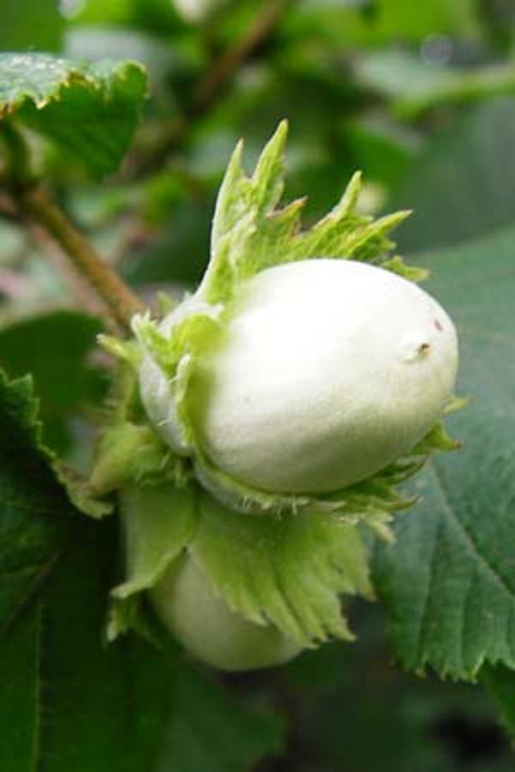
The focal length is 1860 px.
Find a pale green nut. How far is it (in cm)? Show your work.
Pixel: (315, 376)
Endpoints: (160, 431), (452, 328)
Size in pixels = √((452 - 160)² + (431 - 328)²) = 310 px
Actual size ≈ 1.9 cm
Depth = focal length · actual size / size in pixels = 1860 · 1.9 / 310 = 11.4 cm
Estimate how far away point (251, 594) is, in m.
0.125
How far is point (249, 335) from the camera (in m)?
0.117
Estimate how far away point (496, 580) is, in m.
0.130
